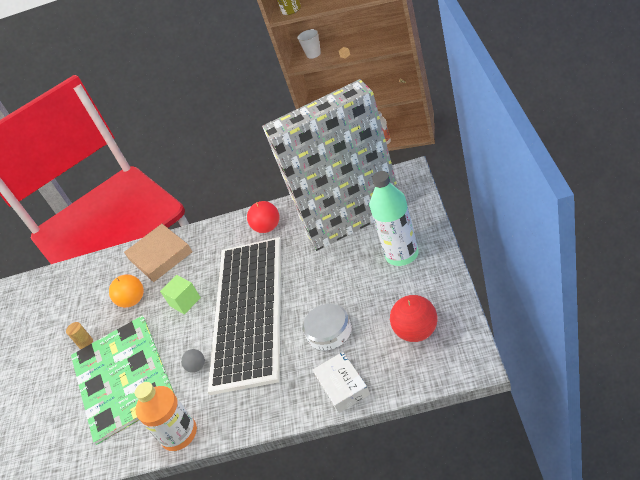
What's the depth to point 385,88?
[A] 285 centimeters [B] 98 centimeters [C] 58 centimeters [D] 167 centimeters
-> [A] 285 centimeters
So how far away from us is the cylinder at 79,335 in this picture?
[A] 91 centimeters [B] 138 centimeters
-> [B] 138 centimeters
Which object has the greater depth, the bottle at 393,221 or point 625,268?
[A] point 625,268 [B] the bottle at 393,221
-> [A] point 625,268
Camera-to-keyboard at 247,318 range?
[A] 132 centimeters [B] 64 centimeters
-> [A] 132 centimeters
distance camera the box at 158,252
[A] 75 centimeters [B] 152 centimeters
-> [B] 152 centimeters
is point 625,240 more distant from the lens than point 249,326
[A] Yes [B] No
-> [A] Yes
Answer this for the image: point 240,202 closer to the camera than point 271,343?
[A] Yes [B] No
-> [B] No
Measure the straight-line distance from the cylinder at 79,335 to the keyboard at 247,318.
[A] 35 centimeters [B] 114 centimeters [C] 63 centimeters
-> [A] 35 centimeters
